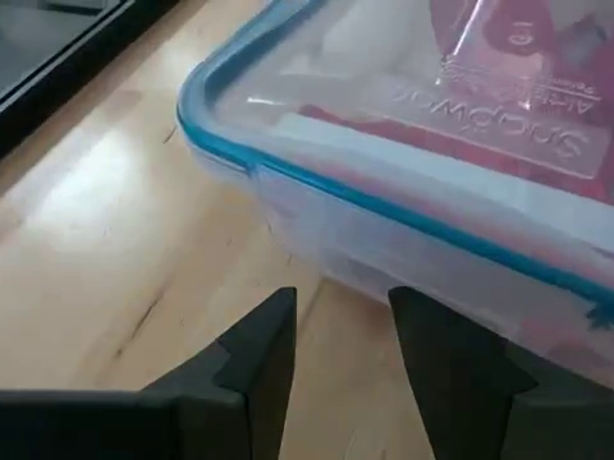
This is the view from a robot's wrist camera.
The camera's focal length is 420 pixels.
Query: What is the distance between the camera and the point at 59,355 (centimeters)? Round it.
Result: 17 cm
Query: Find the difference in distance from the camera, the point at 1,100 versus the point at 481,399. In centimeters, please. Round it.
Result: 20 cm
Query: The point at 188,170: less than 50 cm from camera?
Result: yes
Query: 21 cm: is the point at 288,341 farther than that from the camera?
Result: no
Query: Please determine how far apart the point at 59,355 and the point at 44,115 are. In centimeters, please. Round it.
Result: 18 cm
